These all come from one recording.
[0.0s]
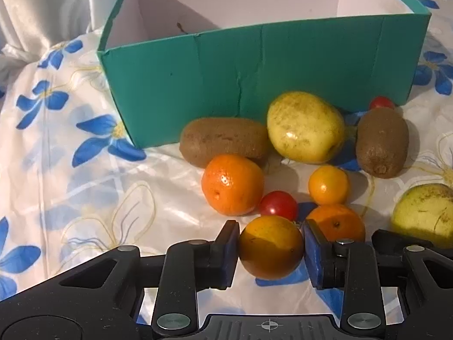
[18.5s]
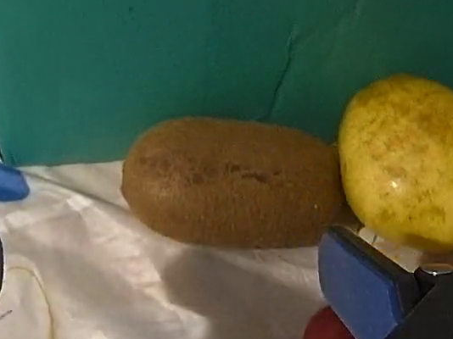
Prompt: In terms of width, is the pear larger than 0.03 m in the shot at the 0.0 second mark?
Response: Yes.

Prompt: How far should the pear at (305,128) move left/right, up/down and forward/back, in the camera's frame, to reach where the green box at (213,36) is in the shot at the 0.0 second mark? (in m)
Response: Left: 0.066 m, up: 0.065 m and back: 0.017 m.

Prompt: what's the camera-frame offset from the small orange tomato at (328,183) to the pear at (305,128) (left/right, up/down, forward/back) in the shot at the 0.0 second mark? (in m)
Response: Left: 0.017 m, up: 0.040 m and forward: 0.006 m.

